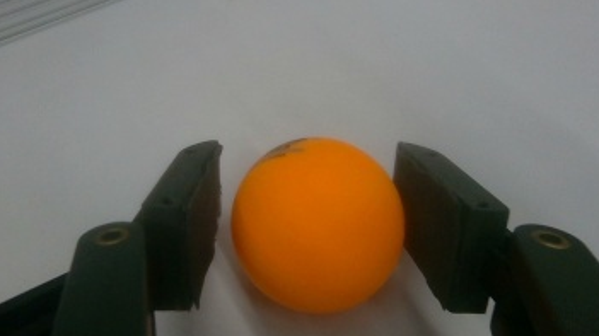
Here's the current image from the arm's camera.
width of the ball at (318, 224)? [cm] It measures about 3.4 cm.
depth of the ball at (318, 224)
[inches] About 2.7 in from the camera.
